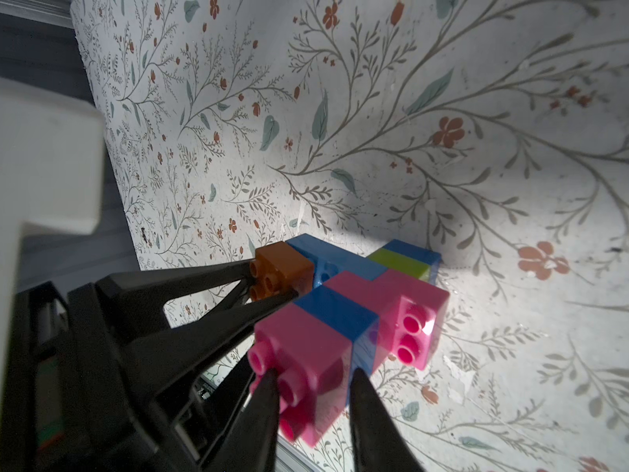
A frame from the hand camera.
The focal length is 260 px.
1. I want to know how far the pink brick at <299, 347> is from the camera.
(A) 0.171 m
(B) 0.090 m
B
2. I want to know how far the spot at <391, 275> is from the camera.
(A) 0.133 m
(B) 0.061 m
A
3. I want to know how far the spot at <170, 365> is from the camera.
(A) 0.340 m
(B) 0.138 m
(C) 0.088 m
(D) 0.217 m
C
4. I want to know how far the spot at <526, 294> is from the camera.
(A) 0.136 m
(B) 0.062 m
A
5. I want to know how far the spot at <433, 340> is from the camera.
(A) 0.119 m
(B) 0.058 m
A
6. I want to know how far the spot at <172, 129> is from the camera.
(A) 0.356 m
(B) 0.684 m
A
